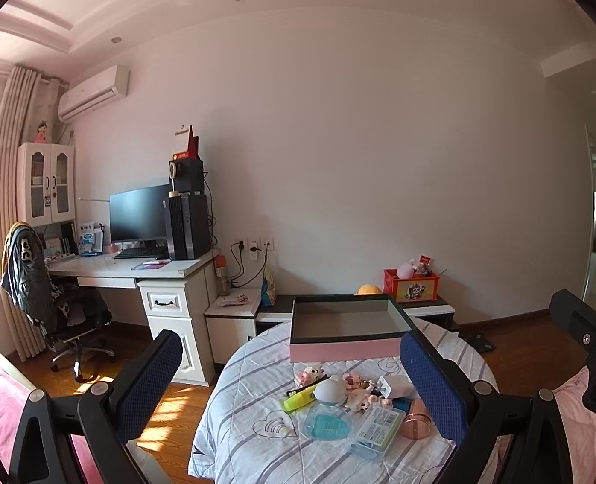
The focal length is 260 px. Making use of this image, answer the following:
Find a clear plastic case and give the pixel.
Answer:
(378,432)

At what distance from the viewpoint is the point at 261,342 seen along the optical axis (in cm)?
58.9

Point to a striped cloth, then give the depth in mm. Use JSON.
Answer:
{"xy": [278, 479], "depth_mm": 234}

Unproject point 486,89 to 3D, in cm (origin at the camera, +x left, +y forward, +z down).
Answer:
(-154.6, 146.6, -127.4)

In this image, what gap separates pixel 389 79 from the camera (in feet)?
4.986

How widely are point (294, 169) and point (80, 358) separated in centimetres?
201.8

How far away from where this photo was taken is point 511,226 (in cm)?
160.9

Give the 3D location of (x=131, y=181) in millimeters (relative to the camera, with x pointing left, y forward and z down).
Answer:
(1261, 1684, -483)

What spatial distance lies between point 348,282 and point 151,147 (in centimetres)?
172.3

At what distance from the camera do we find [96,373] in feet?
4.116

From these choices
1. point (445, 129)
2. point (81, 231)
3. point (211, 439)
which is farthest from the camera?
point (81, 231)

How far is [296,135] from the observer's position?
63.18 inches

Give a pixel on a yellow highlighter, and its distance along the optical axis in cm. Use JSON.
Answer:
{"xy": [300, 400], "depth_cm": 37.7}

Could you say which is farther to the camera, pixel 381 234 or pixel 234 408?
pixel 381 234

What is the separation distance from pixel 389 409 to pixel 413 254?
59.75 inches

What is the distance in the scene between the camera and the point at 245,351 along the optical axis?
549mm

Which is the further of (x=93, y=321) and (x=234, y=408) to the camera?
(x=93, y=321)

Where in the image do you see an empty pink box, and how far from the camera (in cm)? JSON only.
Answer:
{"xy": [346, 351], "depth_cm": 50.6}

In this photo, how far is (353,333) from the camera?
61.6 centimetres

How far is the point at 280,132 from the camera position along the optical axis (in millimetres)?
1606

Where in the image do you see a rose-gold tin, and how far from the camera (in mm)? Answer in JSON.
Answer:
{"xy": [416, 425], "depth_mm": 280}

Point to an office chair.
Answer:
(60,308)

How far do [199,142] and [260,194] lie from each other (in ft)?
1.906
